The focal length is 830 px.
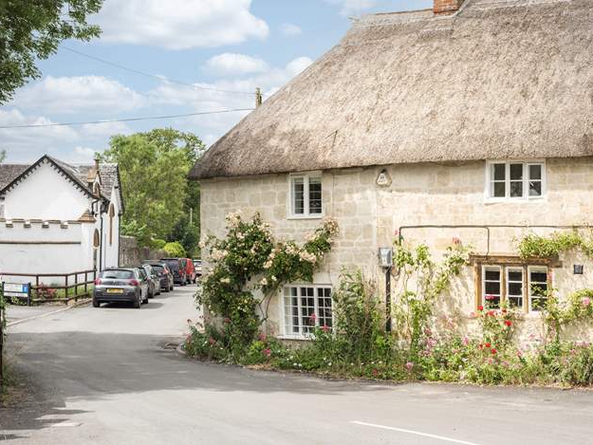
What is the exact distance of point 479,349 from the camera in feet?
56.5

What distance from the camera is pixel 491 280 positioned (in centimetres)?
1777

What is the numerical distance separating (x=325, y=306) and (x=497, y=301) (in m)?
4.18

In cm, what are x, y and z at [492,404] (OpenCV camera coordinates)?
(333, 309, 1402)

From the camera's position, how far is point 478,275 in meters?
17.7

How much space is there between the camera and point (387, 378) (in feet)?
57.4

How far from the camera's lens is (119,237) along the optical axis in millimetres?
54753

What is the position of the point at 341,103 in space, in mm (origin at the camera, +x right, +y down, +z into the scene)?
(1101, -2930, 20419)

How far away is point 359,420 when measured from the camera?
11.9 metres

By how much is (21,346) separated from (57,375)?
17.5ft

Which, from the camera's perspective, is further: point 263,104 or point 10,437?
point 263,104

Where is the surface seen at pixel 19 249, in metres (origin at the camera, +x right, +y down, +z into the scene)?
(-13.51, 1.30, 40.35)

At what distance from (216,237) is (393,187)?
5290mm

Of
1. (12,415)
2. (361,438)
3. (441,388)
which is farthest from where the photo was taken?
(441,388)

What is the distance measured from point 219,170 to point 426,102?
549cm

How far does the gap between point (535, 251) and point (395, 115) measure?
4.61 meters

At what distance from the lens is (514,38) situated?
19532 mm

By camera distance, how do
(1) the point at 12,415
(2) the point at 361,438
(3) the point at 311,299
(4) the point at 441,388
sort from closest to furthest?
(2) the point at 361,438, (1) the point at 12,415, (4) the point at 441,388, (3) the point at 311,299

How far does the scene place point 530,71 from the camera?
727 inches

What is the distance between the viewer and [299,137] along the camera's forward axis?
66.0 ft

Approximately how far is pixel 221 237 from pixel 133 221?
4561cm

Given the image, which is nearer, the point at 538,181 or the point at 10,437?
the point at 10,437

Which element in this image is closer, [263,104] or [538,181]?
[538,181]
